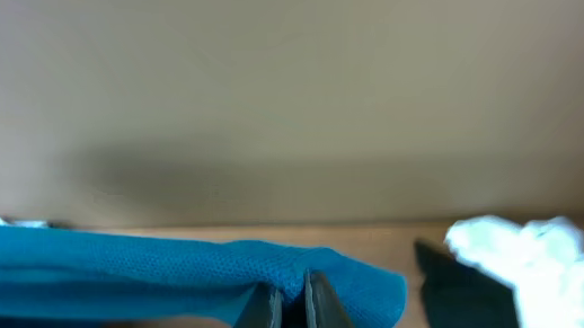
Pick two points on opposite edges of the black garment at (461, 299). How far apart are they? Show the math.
Real size ~ 12.3 cm
Opposite edges: (423, 305), (512, 293)
Size in pixels = sqrt((512 - 423)**2 + (305 - 293)**2) = 90 px
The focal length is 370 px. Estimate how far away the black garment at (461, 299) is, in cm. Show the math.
Depth = focal length * real size / size in pixels = 370 * 12.3 / 90 = 50.6 cm
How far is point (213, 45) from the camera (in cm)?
40.3
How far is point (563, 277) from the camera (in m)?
0.515
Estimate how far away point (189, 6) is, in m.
0.370
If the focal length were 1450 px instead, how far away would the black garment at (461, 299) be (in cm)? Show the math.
Depth = focal length * real size / size in pixels = 1450 * 12.3 / 90 = 198.2 cm
